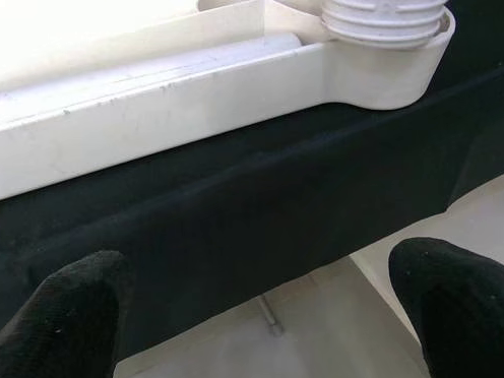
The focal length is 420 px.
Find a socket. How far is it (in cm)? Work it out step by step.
Position in the image: (385, 28)
Edges: (322, 8), (445, 8)
Size in the image = 445 - 322 = 123 px
Physical size ≈ 4.9 cm
Depth = focal length * physical size / size in the image = 420 * 4.9 / 123 = 16.7 cm
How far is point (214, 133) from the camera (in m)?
0.208
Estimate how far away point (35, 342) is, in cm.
6.3
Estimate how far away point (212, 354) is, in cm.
84.9
